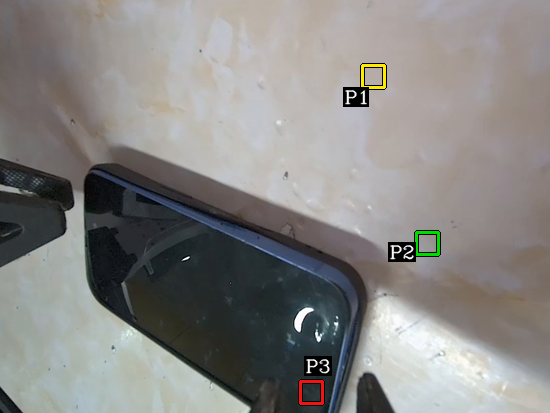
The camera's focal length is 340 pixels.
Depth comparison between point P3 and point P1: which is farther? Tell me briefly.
Point P3 is deeper.
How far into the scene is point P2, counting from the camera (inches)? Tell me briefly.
About 4.4 inches from the camera.
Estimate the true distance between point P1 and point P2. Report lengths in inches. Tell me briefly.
Just about 2.2 inches.
